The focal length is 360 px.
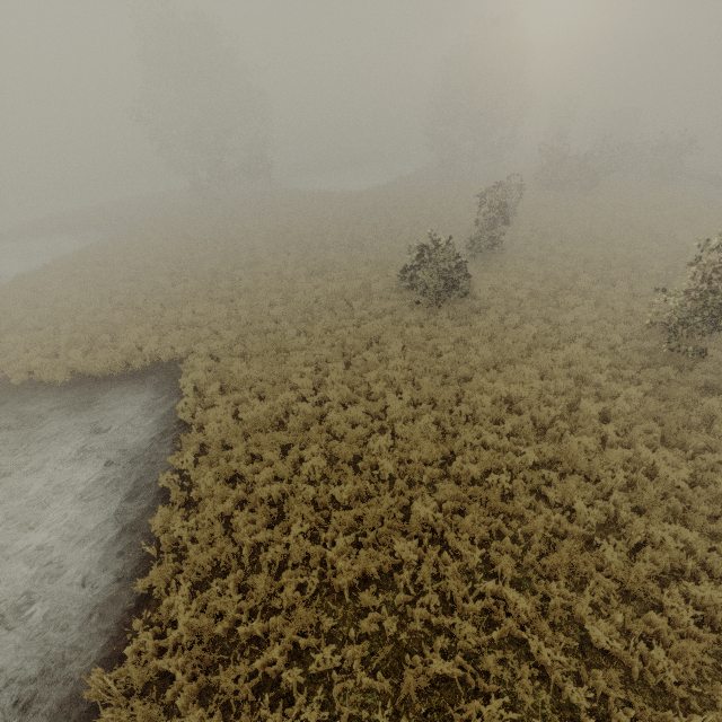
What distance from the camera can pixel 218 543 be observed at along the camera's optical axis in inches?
308

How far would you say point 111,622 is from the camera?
6.89m

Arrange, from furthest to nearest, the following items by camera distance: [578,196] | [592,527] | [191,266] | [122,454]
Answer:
1. [578,196]
2. [191,266]
3. [122,454]
4. [592,527]

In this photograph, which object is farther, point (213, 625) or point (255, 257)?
point (255, 257)

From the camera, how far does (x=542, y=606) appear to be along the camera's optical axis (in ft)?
21.2

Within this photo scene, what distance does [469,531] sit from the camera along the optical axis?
24.5 ft

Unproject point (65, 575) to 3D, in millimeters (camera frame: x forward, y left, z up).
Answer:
(7801, 6375, -4644)

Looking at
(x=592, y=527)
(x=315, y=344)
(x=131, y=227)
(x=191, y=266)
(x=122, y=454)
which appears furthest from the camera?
(x=131, y=227)

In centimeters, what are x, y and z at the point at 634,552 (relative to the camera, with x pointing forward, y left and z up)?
(710, -538, -376)

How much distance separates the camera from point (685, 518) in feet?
24.4

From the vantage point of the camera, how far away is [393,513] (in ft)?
25.5

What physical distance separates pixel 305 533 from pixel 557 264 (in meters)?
18.0

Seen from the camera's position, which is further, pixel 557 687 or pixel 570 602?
pixel 570 602

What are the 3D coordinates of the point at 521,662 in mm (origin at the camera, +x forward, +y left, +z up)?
(5820, -2592, -4865)

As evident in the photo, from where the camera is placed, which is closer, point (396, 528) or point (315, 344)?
point (396, 528)

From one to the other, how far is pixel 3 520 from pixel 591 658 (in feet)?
43.5

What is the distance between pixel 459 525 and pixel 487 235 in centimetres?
1585

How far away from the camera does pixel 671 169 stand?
1236 inches

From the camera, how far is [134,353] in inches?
580

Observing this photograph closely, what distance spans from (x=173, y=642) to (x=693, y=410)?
13.3 m

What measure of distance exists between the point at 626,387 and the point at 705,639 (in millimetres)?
6756
